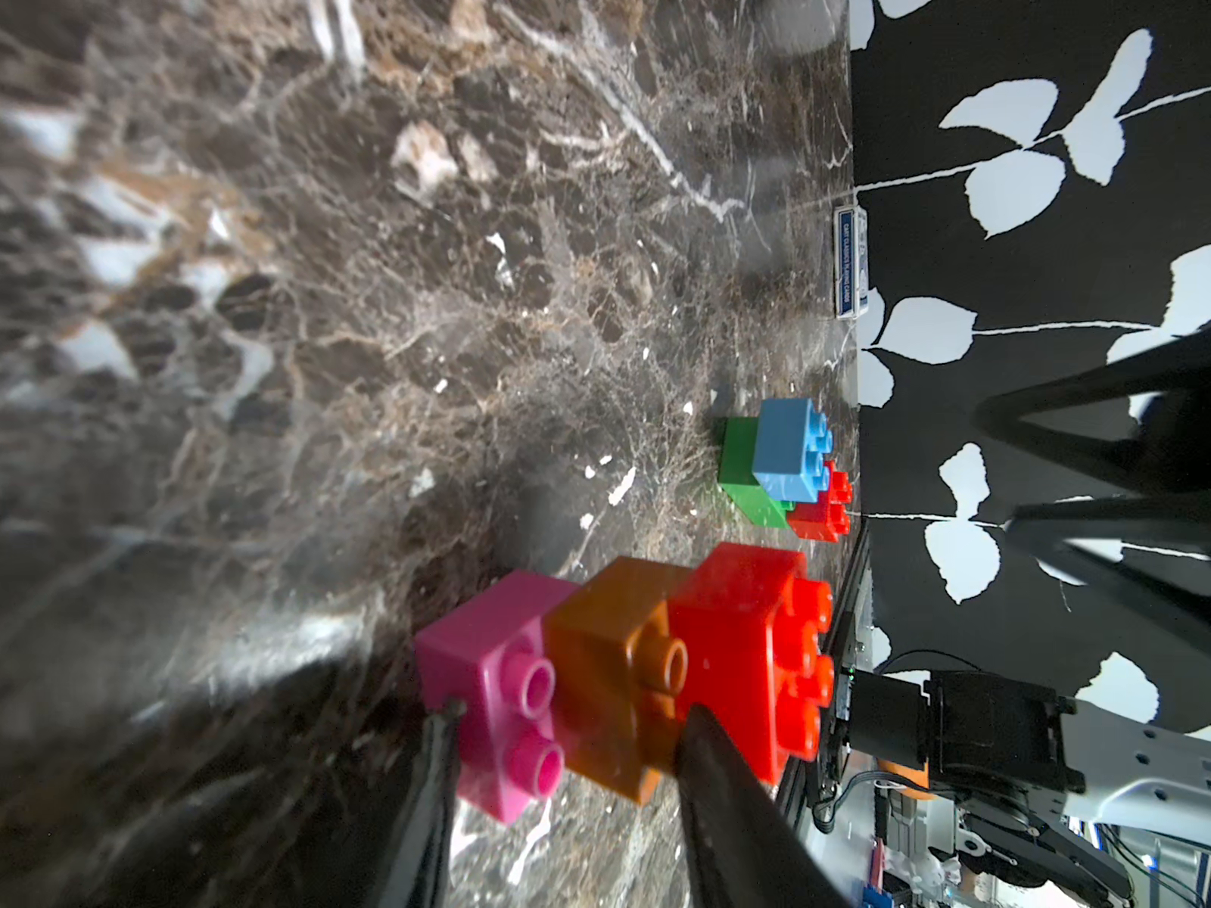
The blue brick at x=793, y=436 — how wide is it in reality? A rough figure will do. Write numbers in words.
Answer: thirty-two millimetres
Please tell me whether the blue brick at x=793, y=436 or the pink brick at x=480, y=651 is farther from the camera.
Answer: the blue brick
